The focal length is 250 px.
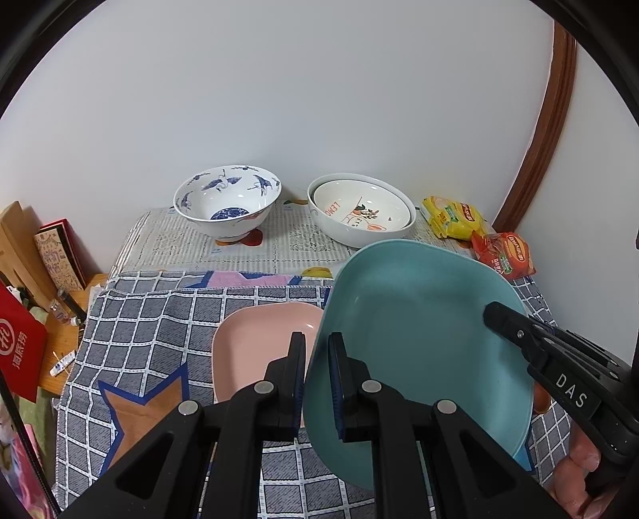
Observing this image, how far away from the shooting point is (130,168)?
370mm

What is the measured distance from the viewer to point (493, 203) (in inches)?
22.70

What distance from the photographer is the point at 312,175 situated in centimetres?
47.4

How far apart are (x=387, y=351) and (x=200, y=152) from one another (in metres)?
0.467

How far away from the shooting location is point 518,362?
0.378 ft

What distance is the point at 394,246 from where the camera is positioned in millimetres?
144

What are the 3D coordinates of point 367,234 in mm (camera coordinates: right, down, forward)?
(76, -63, 353)

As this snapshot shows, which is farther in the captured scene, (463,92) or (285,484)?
(463,92)

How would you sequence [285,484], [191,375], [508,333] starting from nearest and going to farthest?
1. [508,333]
2. [285,484]
3. [191,375]

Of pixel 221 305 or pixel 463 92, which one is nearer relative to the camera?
pixel 221 305

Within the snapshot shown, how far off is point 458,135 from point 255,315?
0.563m

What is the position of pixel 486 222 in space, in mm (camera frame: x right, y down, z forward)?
(500, -162, 578)

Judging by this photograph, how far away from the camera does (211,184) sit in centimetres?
41.3

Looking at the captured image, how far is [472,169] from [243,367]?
66.0 cm

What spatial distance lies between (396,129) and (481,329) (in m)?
0.438

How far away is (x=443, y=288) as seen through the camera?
0.151m

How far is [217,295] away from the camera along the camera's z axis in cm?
31.0
